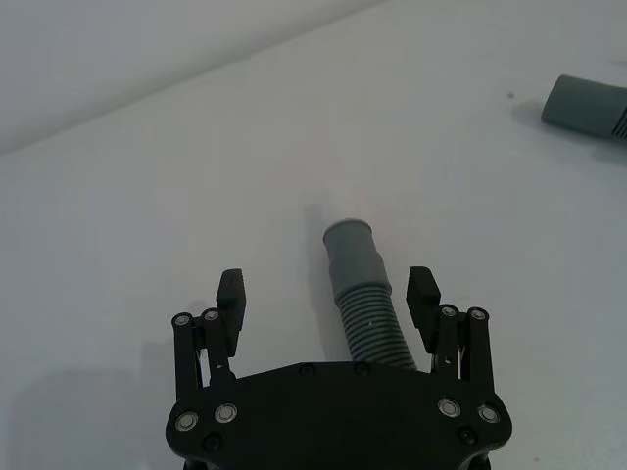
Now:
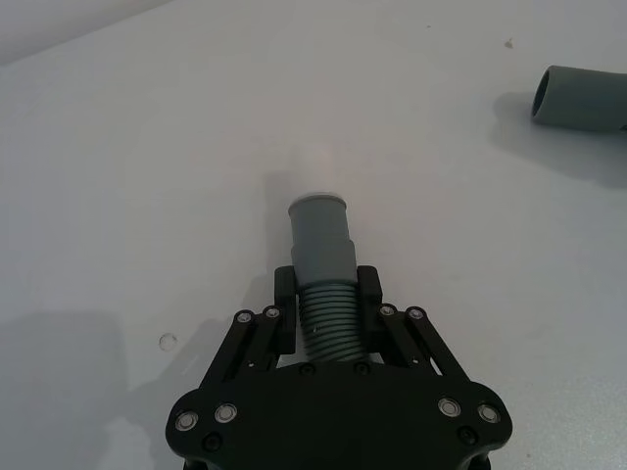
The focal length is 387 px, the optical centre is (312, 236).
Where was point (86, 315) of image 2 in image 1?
[138, 332]
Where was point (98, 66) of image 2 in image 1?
[153, 124]
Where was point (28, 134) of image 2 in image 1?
[94, 181]
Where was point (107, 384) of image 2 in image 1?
[154, 391]
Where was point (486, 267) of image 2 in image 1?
[493, 289]
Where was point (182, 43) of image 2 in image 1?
[223, 103]
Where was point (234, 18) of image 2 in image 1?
[268, 81]
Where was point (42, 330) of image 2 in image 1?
[101, 344]
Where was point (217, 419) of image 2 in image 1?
on the gripper
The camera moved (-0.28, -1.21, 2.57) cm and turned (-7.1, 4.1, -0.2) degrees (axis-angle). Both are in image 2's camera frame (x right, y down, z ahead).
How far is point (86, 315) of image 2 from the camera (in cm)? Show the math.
Same point in image 1: (138, 332)
Lens distortion: small
Corrected for the turn = (138, 332) rotated by (7.1, -4.1, 0.2) degrees = (108, 284)
Shift in y = 284 - 315 = -31 px
Pixels from centre = 284 - 236 = 48 px
Depth = (focal length · move down - pixels from centre · move ahead) / shift = (387 · (-1.21) - 48 · 2.57) / (-31) = (-468.27 - 123.36) / (-31) = -591.63 / (-31) = 19.1 cm
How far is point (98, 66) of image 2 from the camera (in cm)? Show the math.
Same point in image 1: (153, 124)
Lens distortion: small
Corrected for the turn = (153, 124) rotated by (7.1, -4.1, 0.2) degrees = (112, 64)
Shift in x = 112 - 98 = 14 px
Pixels from centre = 112 - 312 = -200 px
Depth = (focal length · move right - pixels from centre · move ahead) / shift = (387 · (-0.28) - (-200) · 2.57) / 14 = (-108.36 - (-514)) / 14 = 405.64 / 14 = 29.0 cm
